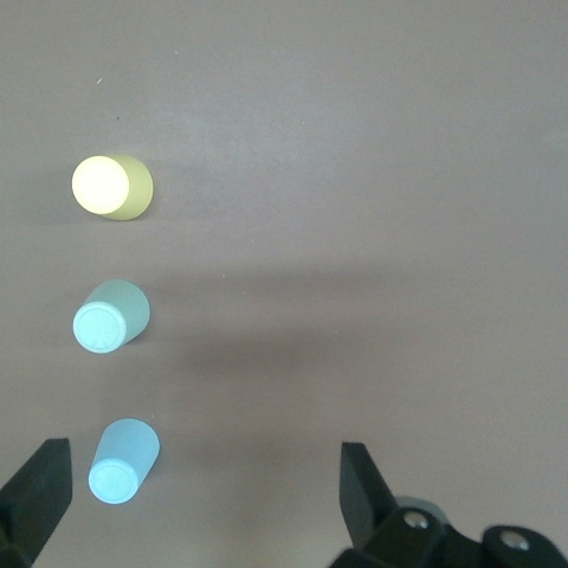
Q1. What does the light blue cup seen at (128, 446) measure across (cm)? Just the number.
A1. 6.5

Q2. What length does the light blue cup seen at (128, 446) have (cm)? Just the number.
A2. 10.2

